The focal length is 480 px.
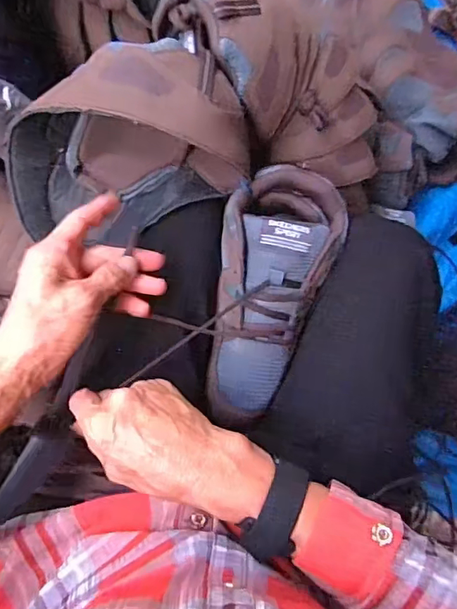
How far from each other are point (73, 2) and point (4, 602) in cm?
68.9

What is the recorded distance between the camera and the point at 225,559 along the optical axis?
0.316 metres

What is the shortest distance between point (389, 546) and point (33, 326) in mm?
253

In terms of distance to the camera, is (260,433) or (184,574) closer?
(184,574)

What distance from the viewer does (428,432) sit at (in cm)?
83.9

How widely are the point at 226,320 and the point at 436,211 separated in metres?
0.543

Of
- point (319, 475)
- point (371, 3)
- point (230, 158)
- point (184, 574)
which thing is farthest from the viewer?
point (319, 475)

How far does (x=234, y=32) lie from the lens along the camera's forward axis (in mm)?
364

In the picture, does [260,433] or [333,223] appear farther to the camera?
[260,433]

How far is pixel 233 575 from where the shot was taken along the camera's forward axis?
0.307 metres

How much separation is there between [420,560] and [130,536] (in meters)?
0.192

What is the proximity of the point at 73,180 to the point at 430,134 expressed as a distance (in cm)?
55.2

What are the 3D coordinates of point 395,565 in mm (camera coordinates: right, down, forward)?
(97, 152, 282)

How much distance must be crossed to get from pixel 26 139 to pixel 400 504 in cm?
76.8

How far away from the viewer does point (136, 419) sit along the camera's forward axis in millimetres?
309

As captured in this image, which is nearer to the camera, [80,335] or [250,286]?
[80,335]

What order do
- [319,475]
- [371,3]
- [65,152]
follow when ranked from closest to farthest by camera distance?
1. [65,152]
2. [371,3]
3. [319,475]

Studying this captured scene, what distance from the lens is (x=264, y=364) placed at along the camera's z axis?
431mm

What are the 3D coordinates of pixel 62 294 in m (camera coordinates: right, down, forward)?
(-0.107, -0.007, 0.313)

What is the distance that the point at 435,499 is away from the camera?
83.0 centimetres

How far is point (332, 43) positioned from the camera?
0.447 metres

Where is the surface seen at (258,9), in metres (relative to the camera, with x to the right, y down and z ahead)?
(0.023, -0.228, 0.373)

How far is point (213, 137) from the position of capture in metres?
0.364
